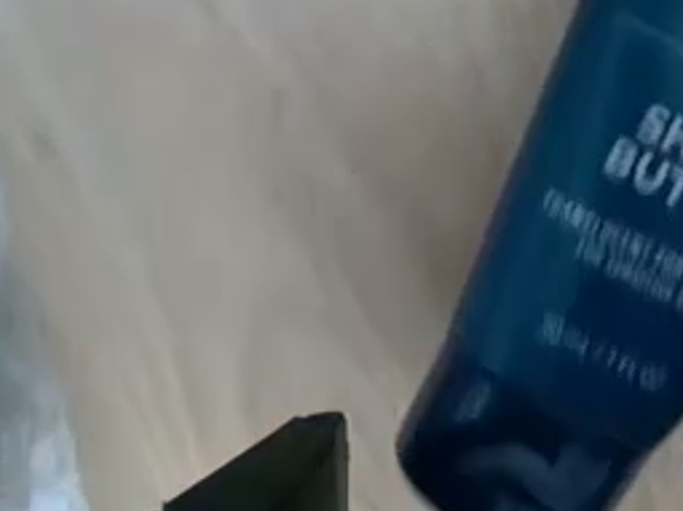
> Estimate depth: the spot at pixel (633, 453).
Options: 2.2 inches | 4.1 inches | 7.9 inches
4.1 inches
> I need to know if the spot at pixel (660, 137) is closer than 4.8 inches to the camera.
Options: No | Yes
Yes
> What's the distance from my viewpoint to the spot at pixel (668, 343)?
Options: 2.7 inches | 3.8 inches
3.8 inches
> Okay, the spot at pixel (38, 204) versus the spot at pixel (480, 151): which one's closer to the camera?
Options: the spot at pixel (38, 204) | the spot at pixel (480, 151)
the spot at pixel (480, 151)
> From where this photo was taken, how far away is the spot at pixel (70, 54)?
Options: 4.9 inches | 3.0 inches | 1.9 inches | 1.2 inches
4.9 inches
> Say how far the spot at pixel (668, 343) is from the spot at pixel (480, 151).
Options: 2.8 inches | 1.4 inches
1.4 inches
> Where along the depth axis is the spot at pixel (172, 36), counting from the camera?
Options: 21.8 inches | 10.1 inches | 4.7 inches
4.7 inches
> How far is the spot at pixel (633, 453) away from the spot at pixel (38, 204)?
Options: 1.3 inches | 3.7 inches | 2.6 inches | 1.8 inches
3.7 inches
